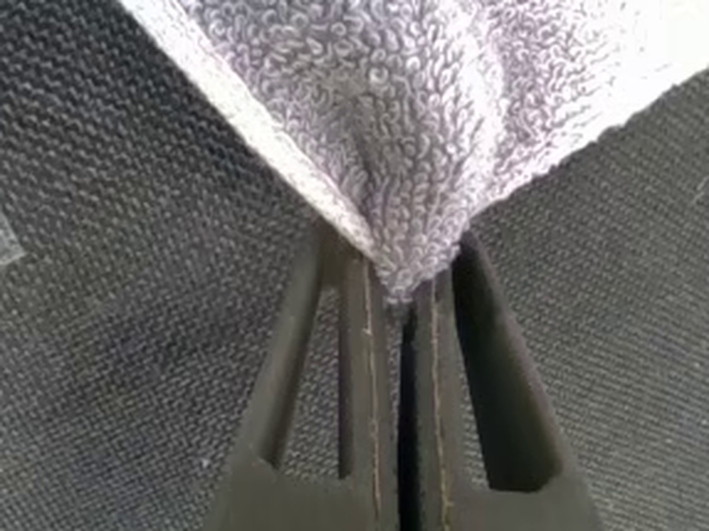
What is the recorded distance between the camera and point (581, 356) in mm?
162

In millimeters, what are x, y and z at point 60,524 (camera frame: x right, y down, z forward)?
(-47, 41, 121)

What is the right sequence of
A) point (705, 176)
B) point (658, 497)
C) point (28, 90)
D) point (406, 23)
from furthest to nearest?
point (658, 497)
point (705, 176)
point (406, 23)
point (28, 90)

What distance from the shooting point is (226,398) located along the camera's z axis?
0.128 m

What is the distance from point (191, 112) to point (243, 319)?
33 millimetres

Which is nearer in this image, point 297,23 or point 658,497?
point 297,23

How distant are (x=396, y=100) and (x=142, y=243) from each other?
0.045m

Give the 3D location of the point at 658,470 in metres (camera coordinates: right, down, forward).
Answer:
(0.069, 0.047, 0.185)

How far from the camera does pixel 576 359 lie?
0.162 meters

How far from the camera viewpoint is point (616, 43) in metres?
0.145

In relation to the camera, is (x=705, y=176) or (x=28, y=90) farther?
(x=705, y=176)

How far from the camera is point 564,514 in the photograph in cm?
8.8

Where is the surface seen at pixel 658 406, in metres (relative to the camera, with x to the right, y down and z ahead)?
(0.066, 0.031, 0.178)

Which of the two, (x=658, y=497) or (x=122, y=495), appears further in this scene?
(x=658, y=497)

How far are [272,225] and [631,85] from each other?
72mm

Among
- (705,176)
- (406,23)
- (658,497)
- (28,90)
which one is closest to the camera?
(28,90)

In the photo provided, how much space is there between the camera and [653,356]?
172 millimetres

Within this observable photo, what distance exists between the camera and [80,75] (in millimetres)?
104

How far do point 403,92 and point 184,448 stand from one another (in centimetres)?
6.6

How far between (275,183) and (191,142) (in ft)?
0.048

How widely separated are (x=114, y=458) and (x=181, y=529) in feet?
0.063

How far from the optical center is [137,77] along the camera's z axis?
0.359ft

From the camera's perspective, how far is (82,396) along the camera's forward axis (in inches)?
4.60
